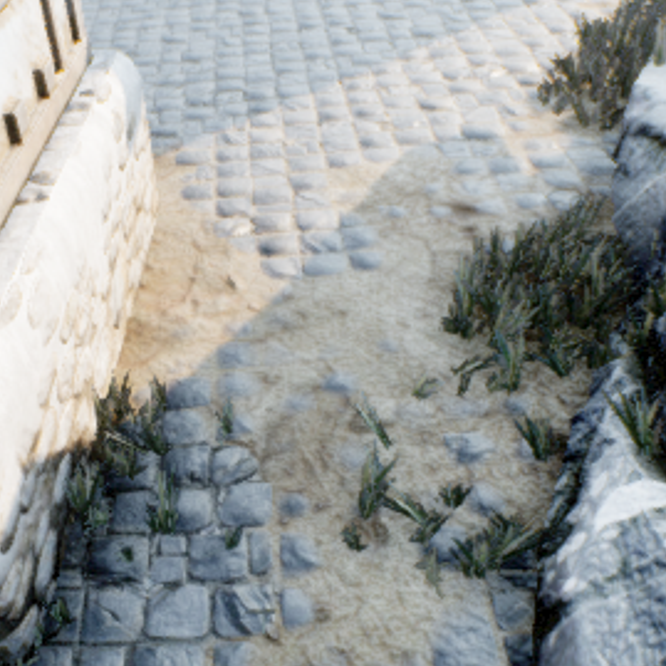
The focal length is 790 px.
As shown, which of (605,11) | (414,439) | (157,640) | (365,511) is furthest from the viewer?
(605,11)

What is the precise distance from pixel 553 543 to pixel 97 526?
1745mm

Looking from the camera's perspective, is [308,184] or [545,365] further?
[308,184]

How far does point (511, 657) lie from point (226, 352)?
1991 millimetres

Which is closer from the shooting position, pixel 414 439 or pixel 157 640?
pixel 157 640

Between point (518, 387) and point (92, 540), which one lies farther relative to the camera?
point (518, 387)

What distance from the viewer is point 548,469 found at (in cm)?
344

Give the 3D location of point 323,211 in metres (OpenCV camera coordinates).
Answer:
(-0.11, -0.72, 5.13)

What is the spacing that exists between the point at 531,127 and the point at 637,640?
13.6ft

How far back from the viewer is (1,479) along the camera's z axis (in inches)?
93.3

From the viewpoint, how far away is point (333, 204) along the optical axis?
17.1 feet

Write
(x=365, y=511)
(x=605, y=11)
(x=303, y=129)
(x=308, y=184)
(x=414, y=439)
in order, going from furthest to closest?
(x=605, y=11) → (x=303, y=129) → (x=308, y=184) → (x=414, y=439) → (x=365, y=511)

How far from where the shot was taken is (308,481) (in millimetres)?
3344

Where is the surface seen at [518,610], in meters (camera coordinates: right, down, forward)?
(0.64, 1.00, 2.89)

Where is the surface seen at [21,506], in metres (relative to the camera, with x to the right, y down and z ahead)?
(-1.07, 0.60, 2.53)

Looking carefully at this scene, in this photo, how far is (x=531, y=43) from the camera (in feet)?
23.6

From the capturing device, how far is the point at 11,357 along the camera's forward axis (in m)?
2.56

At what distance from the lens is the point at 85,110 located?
12.9 ft

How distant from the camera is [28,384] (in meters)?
2.65

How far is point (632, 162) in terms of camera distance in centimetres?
513

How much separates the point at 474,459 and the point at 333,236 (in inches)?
74.5

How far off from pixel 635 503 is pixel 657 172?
236 cm

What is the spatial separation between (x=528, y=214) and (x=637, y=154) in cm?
66
